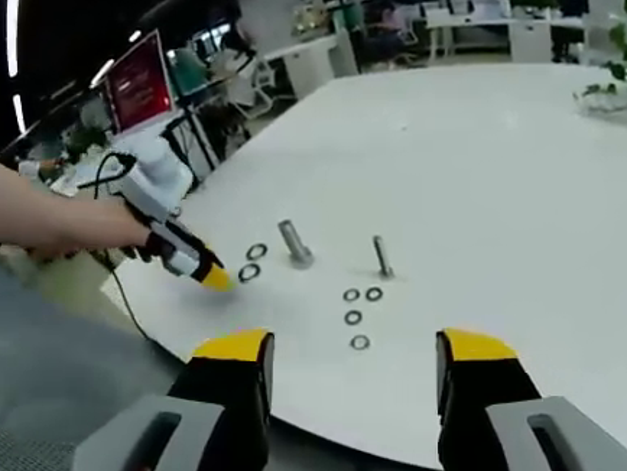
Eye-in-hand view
From where this photo was taken, how far away is point (306, 77) in m? A rough figure will do. Tell me briefly.
=> The camera depth at point (306, 77) is 3.2 meters.
How far is point (306, 77) from point (465, 78) in m? A rough figure will do. Tell me briefly.
=> Between point (306, 77) and point (465, 78), the distance is 2.8 meters.
What's the z-distance of point (467, 7) from the camera in m? A rough figure will do. Answer in a sentence.
=> The distance between the camera and point (467, 7) comes out to 3.2 meters.
Camera-to-point (428, 38) range in m? A rough figure will do. Tell me briefly.
=> The distance from the camera to point (428, 38) is 3.7 meters.
Report the point-to-point distance between point (280, 68) and point (279, 178). I need it in m. A rough figure will do. Answer in a sentence.
=> Point (279, 178) lies at a distance from point (280, 68) of about 3.5 meters.
